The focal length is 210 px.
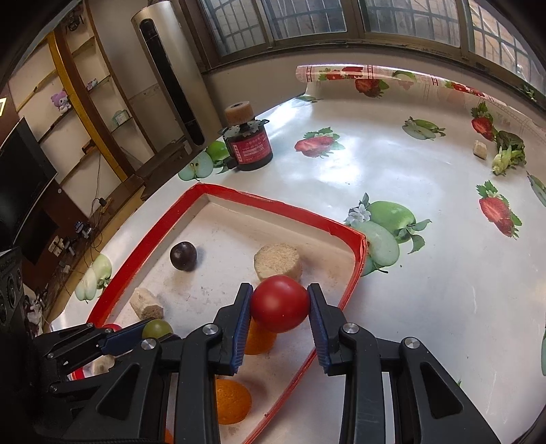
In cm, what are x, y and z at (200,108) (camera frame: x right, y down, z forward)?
(-68.2, -109.8, 149.5)

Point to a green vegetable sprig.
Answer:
(508, 154)

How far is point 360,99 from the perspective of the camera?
1.173 ft

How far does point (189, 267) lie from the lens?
0.651 ft

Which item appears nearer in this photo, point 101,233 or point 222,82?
point 101,233

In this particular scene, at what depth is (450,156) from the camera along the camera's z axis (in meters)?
0.21

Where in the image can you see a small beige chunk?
(479, 149)

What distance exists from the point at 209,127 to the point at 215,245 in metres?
1.84

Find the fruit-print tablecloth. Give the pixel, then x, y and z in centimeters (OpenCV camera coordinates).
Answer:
[375,164], at (12.1, -8.8, 23.1)

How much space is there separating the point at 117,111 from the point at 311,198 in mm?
2037

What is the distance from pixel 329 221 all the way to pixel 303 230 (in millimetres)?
33

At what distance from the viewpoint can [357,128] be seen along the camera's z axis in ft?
0.96

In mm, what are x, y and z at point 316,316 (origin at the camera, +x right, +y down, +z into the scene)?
(18, 39, 94)

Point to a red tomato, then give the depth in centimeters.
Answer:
[281, 303], 10.4 centimeters

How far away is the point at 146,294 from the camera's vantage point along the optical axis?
0.537 ft

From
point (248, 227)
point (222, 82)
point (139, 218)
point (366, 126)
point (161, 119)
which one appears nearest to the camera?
point (248, 227)

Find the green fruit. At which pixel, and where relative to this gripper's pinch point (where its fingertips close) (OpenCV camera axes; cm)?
(157, 329), offset (-9.3, 3.4, -0.1)

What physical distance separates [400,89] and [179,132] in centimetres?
202.4

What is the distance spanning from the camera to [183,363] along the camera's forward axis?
0.191ft

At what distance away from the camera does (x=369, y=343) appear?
69 mm

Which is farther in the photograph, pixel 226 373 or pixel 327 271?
pixel 327 271

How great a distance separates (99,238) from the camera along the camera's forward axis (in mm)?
1186
